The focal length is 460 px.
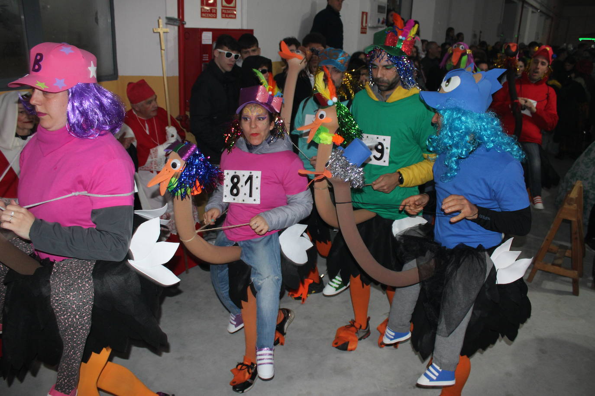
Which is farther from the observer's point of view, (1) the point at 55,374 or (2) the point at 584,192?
(2) the point at 584,192

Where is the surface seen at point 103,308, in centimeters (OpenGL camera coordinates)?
(-81, -47, -191)

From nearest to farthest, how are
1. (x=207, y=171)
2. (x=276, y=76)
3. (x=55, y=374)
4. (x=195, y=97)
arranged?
(x=207, y=171)
(x=55, y=374)
(x=195, y=97)
(x=276, y=76)

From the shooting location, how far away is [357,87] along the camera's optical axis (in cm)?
382

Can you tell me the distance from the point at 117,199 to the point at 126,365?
4.73ft

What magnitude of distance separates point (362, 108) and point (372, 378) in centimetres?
161

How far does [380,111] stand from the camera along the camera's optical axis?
8.82 ft

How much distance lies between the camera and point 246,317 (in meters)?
2.59

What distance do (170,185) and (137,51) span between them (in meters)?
2.95

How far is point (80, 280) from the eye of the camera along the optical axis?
1.85 m

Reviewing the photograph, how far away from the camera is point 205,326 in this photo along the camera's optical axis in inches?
124

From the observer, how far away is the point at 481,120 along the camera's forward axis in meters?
2.07

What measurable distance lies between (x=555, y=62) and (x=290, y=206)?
29.3ft

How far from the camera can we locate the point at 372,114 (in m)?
2.72

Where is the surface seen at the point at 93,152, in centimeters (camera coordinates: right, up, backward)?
(-80, 18, -179)

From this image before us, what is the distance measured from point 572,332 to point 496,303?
4.89 ft

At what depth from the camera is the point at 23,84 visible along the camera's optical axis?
1.80 meters

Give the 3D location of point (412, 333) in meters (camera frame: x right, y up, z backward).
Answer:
(0.60, -0.70, -2.38)

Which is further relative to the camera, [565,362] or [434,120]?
[565,362]

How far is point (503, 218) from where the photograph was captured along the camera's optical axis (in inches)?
79.3

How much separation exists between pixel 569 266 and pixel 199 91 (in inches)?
142

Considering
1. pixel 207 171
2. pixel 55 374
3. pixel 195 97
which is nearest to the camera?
pixel 207 171

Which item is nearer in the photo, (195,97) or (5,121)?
(5,121)
